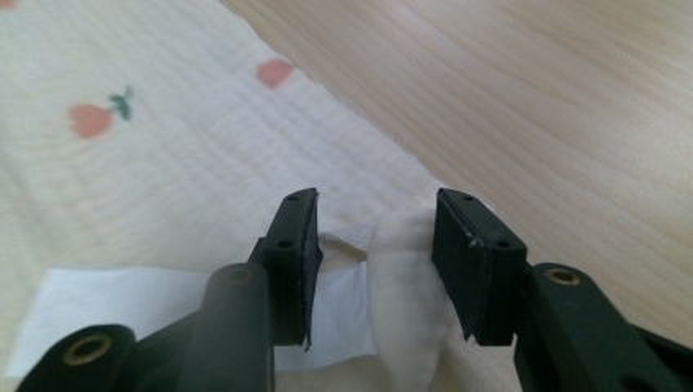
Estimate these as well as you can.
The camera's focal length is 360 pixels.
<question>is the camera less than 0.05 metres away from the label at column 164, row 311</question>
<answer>no</answer>
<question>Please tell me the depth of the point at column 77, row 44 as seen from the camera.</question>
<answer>About 158 millimetres.</answer>
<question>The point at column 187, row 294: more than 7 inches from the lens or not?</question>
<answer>no</answer>
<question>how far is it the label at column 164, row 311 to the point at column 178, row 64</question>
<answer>I get 105 millimetres.</answer>
